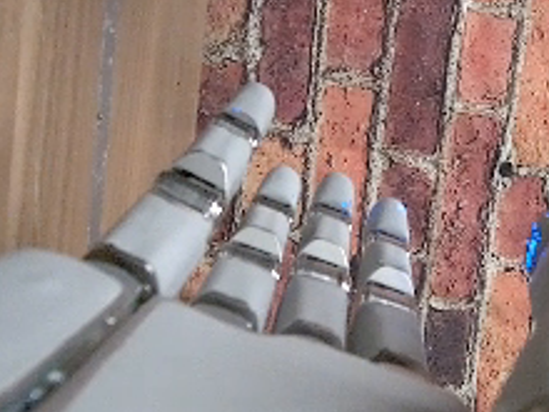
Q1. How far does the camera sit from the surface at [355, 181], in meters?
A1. ~0.582 meters

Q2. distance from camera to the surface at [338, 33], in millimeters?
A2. ~560 millimeters

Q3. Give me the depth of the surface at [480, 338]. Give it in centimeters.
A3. ~60.0 centimeters

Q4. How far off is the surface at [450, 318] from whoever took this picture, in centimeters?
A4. ~59.8 centimeters

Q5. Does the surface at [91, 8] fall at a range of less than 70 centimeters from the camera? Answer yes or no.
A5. yes

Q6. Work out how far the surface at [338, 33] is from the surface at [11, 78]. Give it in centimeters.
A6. ~39.7 centimeters

